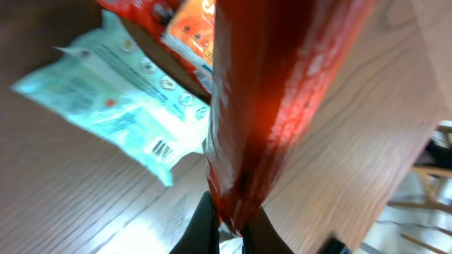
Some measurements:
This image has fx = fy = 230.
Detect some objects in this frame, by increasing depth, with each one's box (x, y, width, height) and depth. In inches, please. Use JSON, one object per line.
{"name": "orange snack wrapper", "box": [162, 0, 53, 78], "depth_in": 5.8}
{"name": "light green snack wrapper", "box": [12, 11, 198, 175], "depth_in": 6.2}

